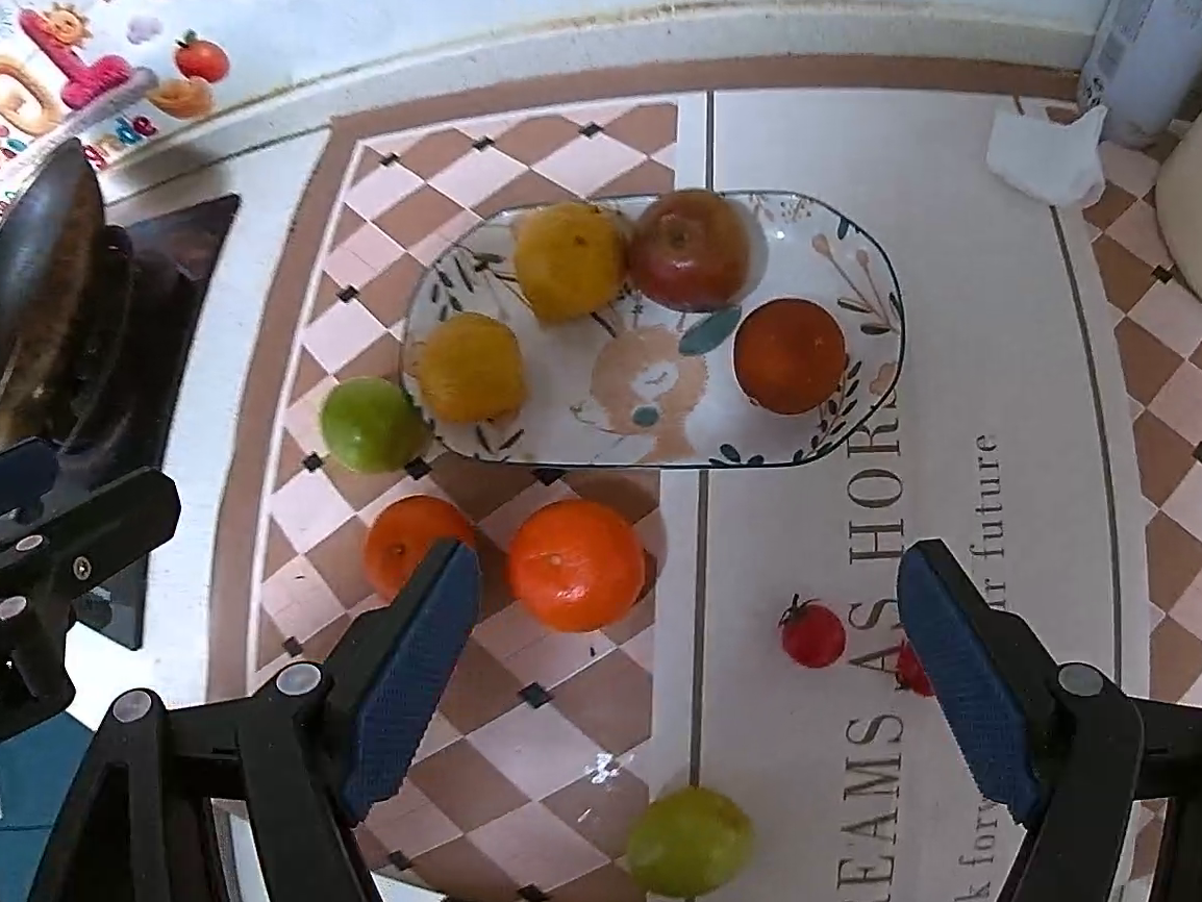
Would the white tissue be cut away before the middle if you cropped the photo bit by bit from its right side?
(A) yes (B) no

A

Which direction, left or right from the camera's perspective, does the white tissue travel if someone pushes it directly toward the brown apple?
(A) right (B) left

B

